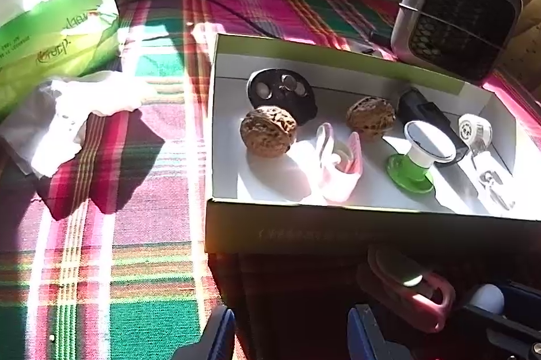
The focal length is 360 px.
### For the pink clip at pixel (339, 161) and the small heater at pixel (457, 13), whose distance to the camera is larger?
the small heater

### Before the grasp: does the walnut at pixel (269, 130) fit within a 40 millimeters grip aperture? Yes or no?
yes

